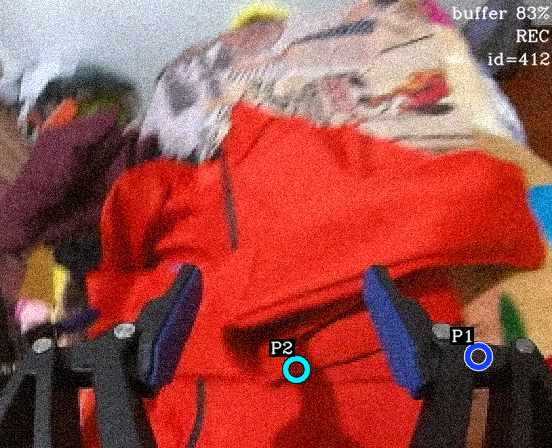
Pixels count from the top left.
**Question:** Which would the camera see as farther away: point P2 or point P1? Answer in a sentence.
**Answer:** Of the two, point P2 and point P1, the farther is point P2.

